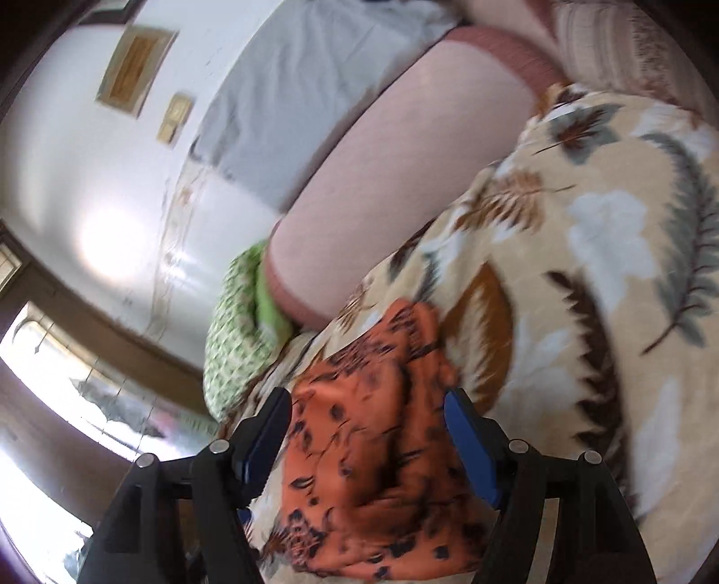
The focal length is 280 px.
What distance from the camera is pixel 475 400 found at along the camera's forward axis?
0.714ft

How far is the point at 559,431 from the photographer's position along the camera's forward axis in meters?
0.138

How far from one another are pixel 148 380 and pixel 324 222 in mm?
1182

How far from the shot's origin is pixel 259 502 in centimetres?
42.8

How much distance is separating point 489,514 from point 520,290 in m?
0.191

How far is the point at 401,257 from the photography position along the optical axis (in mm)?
448

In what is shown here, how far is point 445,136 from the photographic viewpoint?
14.42 inches

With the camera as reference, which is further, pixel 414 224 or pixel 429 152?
pixel 414 224

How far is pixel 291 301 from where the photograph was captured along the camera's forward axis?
629 millimetres

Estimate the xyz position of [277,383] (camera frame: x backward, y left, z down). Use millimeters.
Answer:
(-631, 208, 162)

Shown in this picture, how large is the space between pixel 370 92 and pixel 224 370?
766mm

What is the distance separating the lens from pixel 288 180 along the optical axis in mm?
563

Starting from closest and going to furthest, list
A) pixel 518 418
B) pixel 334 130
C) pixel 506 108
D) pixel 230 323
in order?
pixel 518 418, pixel 506 108, pixel 334 130, pixel 230 323

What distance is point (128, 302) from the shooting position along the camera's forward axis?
104.5 centimetres

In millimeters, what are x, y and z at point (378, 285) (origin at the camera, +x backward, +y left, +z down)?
(-470, -24, -53)

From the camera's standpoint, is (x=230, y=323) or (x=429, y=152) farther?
(x=230, y=323)

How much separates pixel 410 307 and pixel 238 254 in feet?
2.252
